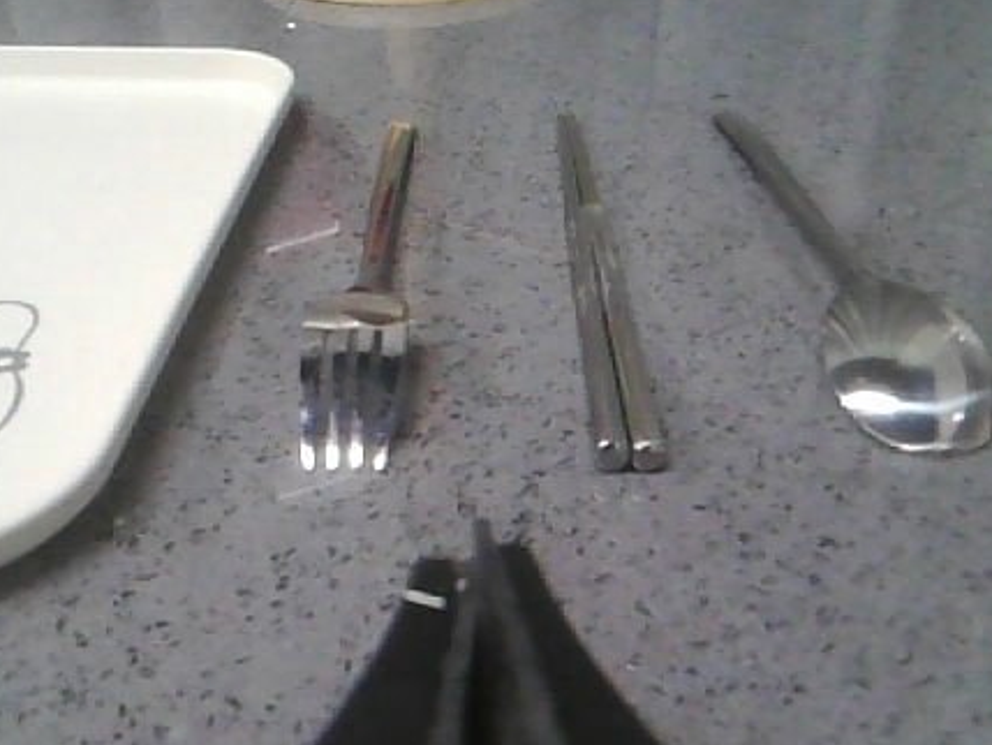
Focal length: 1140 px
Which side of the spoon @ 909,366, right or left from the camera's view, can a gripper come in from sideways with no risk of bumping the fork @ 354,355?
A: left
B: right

B

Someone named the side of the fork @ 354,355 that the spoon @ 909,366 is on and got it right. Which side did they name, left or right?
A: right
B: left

A

